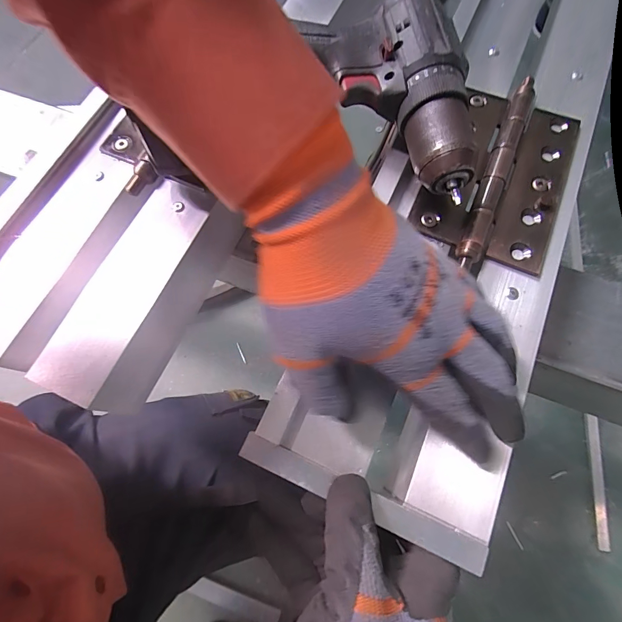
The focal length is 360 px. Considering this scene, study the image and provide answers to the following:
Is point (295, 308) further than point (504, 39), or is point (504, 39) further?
point (504, 39)

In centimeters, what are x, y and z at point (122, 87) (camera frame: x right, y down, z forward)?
(-7.1, -8.4, 13.5)

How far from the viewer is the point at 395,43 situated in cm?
25.0

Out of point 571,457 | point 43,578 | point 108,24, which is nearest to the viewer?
point 108,24

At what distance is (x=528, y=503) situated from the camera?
72.3 centimetres

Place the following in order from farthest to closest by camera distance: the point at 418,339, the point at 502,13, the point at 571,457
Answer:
the point at 571,457 > the point at 502,13 > the point at 418,339

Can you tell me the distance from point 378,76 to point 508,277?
0.166m

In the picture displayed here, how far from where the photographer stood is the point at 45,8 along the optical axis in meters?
0.116

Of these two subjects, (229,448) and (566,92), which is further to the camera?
(229,448)

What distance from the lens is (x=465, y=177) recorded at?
0.237 metres

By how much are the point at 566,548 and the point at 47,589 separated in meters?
0.860

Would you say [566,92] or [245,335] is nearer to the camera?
[566,92]

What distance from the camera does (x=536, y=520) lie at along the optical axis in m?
0.709

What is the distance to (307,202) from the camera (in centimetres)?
14.5

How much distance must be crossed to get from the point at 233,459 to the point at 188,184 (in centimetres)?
30.6

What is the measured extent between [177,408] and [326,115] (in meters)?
0.414

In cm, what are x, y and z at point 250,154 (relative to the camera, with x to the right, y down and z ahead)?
(-2.3, -5.8, 13.4)

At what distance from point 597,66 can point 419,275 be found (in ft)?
1.052

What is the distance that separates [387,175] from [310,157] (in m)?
0.147

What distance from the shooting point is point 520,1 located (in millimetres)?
352

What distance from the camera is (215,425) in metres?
0.445

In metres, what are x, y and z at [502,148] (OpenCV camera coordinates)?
(0.147, -0.125, 0.277)

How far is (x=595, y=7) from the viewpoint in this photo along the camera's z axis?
348 mm
